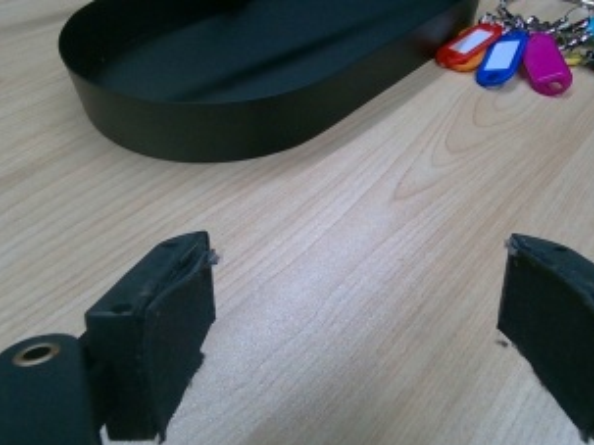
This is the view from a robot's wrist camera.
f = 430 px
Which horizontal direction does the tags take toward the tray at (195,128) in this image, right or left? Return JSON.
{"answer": "left"}
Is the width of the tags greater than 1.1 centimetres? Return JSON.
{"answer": true}
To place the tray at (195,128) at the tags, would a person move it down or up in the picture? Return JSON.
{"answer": "up"}
